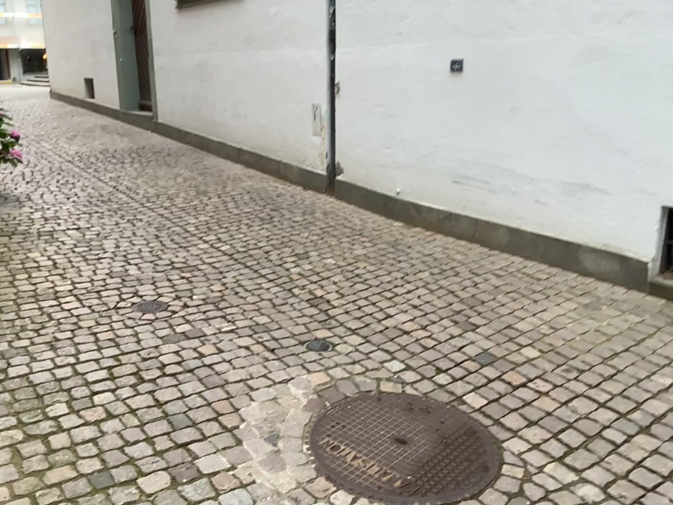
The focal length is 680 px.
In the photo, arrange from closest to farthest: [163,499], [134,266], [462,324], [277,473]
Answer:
1. [163,499]
2. [277,473]
3. [462,324]
4. [134,266]

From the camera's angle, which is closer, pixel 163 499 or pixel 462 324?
pixel 163 499

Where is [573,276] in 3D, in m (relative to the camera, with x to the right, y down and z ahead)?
(1.44, 0.14, 4.12)

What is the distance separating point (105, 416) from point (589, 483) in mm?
1802

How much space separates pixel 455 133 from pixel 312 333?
2023 millimetres

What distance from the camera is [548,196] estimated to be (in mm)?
4241

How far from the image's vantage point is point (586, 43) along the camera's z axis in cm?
386

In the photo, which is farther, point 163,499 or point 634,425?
point 634,425

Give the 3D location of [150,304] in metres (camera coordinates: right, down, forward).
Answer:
(-1.03, 0.29, 3.73)

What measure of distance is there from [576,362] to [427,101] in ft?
7.92

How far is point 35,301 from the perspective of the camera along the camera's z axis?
3.69 metres

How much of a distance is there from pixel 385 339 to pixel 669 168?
178 cm

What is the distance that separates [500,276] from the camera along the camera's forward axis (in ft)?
13.7

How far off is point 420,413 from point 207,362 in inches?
39.5

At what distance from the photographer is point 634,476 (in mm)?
2403

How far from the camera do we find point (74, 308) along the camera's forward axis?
3627 mm

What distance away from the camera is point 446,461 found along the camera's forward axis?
8.21 feet

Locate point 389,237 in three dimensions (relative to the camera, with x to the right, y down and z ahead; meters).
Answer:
(0.38, -0.10, 4.90)

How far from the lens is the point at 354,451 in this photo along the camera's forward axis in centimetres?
253

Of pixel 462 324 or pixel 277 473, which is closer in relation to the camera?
pixel 277 473

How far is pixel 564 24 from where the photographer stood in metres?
3.95

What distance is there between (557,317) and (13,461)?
2639mm

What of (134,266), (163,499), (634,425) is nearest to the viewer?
(163,499)
